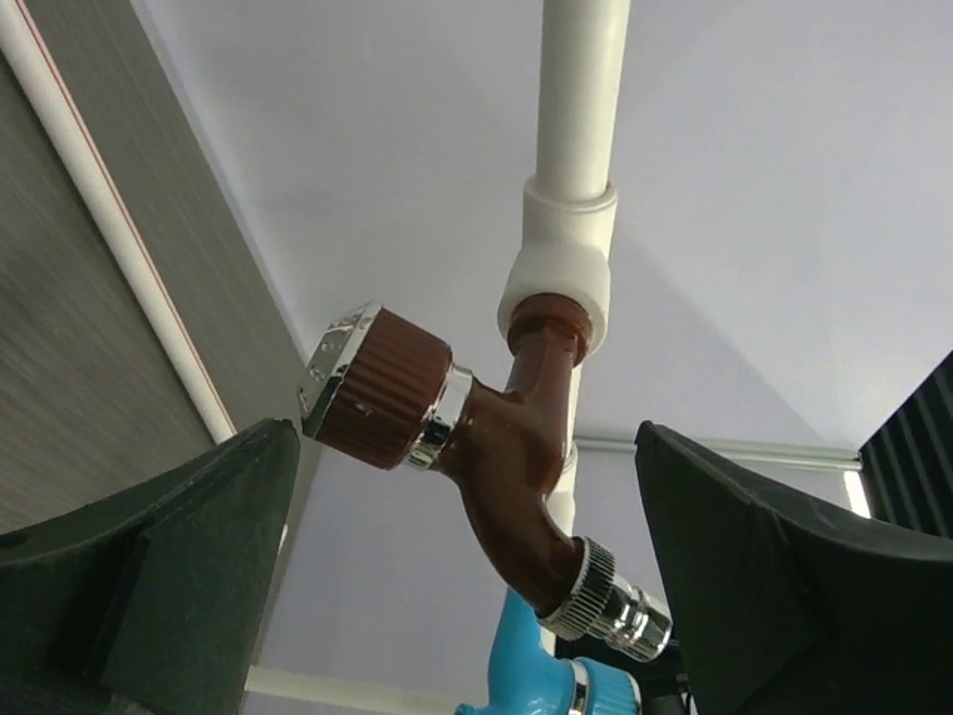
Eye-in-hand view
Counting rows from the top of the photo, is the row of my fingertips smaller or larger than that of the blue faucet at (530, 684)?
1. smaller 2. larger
1.
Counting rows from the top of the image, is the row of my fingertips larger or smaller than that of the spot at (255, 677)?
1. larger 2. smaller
2.
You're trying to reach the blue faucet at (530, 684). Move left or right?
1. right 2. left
1.
